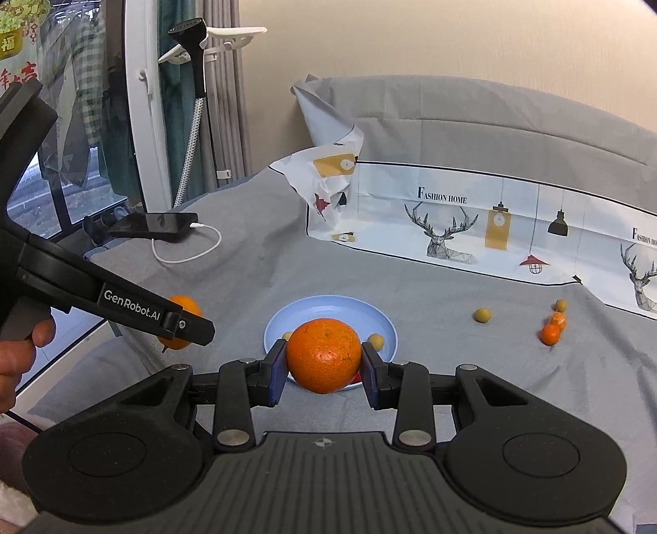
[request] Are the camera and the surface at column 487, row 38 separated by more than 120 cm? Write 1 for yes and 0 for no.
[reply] 0
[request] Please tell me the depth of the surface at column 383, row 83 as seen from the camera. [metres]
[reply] 0.708 m
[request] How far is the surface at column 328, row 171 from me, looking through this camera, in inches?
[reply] 30.4 in
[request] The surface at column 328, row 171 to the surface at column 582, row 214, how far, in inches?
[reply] 26.3 in
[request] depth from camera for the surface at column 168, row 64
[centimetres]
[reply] 79.9 cm
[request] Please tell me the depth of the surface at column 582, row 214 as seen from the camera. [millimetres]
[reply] 560 mm
